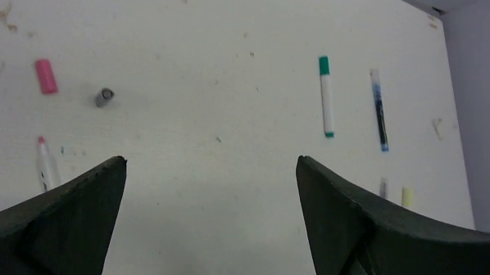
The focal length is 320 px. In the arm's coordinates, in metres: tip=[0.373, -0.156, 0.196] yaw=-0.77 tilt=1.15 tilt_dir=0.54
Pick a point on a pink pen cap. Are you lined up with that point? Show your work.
Pink pen cap: pixel (43, 65)
Going straight down, the gripper lands at: (124, 175)
Error right in the image ~ -0.080 m
Error up in the image ~ 0.094 m
Image right, in the arm's axes = (cos(yaw), sin(yaw)) = (cos(-0.77), sin(-0.77)) = (0.718, -0.696)
Image up, in the arm's axes = (-sin(yaw), cos(yaw)) = (0.696, 0.718)
Move = error right * image right + error up * image up = -0.080 * (0.718, -0.696) + 0.094 * (0.696, 0.718) = (0.008, 0.123) m
Goal = tip + move = (0.373, -0.156) + (0.008, 0.123) = (0.381, -0.033) m
Length of the move = sqrt(0.008**2 + 0.123**2) = 0.123 m
Lined up (within 0.02 m)? 0.123 >= 0.02, so no
